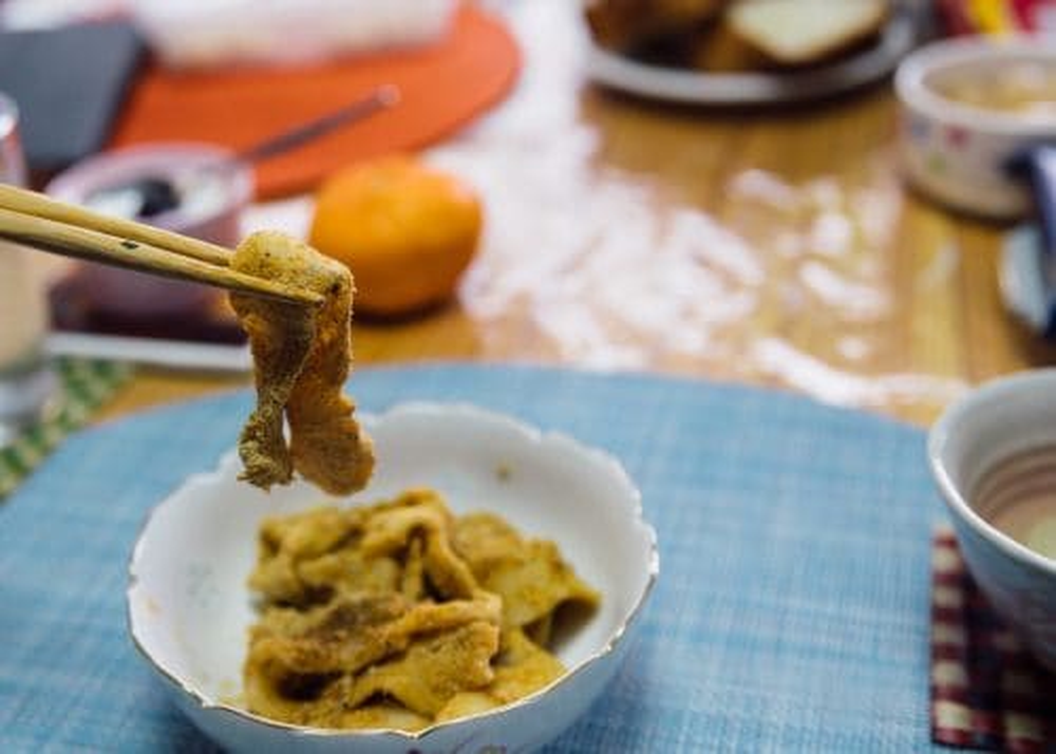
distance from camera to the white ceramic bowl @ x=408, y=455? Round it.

59 centimetres.

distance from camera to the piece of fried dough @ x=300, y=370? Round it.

49 centimetres.

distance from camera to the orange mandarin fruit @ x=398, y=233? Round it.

69 centimetres.

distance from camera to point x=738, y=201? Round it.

80 centimetres.

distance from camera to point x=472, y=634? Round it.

50 centimetres.

